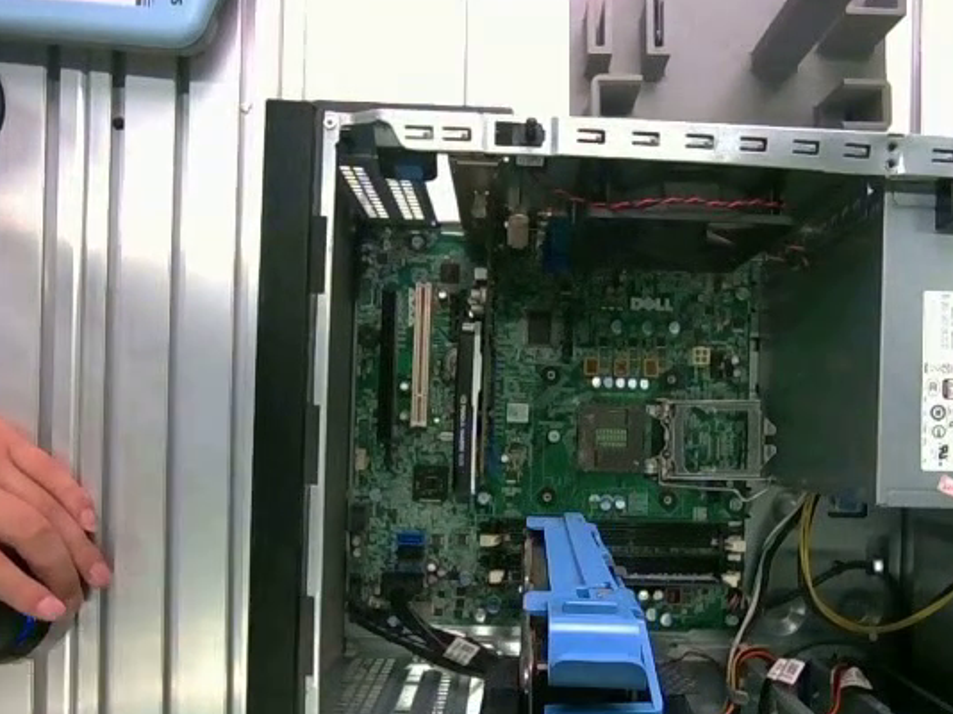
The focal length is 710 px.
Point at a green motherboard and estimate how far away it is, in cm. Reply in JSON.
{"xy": [527, 388], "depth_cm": 43.7}
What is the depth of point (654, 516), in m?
0.439
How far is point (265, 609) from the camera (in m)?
0.274
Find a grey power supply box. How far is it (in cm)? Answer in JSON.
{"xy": [916, 340], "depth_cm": 30.4}
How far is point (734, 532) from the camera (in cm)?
43.3
